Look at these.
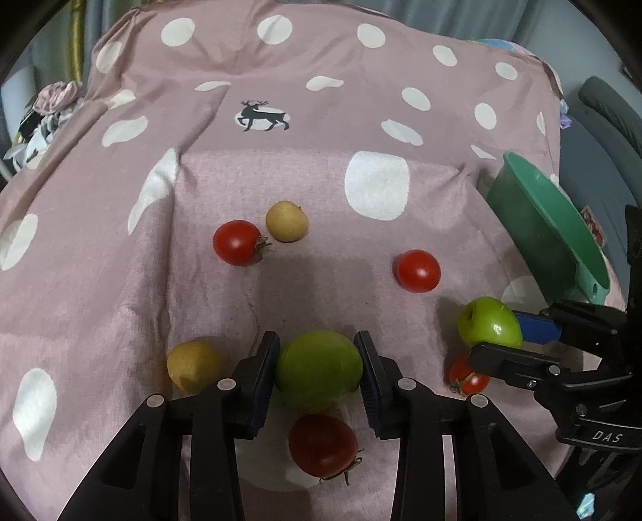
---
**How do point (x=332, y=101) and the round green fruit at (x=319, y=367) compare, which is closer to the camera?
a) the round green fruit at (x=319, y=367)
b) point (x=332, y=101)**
a

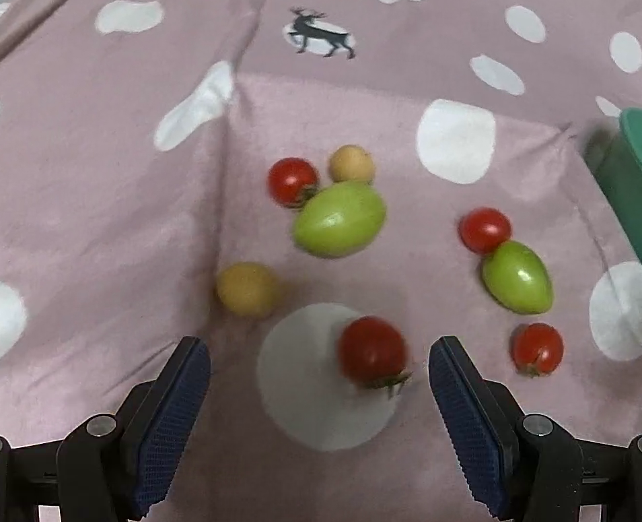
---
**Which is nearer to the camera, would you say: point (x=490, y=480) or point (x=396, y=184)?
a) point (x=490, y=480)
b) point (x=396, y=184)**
a

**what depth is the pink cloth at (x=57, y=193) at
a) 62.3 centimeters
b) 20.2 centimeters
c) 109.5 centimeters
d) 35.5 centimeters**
b

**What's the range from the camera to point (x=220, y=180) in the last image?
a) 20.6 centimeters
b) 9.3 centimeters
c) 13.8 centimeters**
a

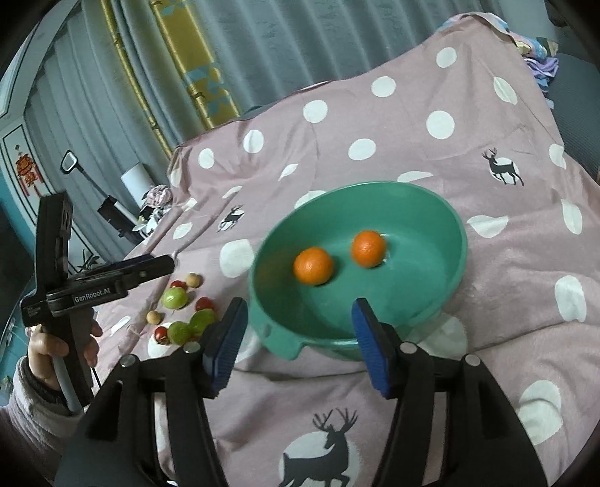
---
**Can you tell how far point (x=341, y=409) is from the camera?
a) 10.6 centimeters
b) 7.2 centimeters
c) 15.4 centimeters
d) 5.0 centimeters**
c

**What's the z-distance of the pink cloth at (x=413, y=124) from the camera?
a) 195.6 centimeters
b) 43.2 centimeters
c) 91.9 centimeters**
b

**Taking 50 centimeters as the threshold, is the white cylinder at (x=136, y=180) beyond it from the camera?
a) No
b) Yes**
b

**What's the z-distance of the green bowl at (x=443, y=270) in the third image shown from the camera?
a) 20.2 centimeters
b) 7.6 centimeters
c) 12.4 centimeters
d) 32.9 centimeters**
a

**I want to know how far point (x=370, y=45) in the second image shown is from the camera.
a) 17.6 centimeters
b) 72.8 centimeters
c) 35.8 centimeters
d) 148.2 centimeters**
c

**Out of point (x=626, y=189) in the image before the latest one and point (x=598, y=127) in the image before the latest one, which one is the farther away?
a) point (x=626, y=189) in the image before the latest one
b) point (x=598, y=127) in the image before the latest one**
b

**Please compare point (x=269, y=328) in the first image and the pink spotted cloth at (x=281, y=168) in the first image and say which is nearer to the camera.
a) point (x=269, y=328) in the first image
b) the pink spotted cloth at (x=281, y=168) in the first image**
a

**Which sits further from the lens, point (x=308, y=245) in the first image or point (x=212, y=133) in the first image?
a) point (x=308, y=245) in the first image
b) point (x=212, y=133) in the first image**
b

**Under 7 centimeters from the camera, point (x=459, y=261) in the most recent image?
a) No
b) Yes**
a

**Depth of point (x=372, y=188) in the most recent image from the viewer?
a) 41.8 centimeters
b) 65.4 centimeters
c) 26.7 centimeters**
c

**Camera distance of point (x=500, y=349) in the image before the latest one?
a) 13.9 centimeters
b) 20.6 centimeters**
b

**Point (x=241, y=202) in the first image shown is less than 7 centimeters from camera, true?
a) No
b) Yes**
a

